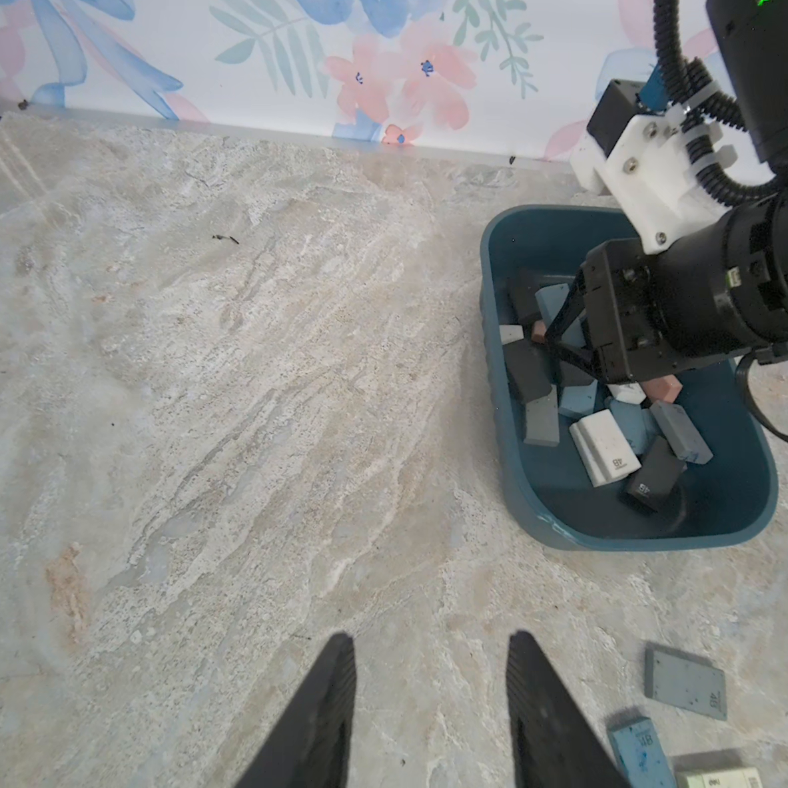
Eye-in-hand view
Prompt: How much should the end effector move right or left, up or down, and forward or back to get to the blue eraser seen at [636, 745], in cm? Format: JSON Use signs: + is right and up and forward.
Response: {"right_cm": 11, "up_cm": -18, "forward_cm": 8}

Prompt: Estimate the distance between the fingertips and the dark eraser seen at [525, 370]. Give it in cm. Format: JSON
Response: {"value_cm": 25}

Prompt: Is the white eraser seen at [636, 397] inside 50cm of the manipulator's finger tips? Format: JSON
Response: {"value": true}

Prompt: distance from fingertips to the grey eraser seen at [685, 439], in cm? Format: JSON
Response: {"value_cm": 27}

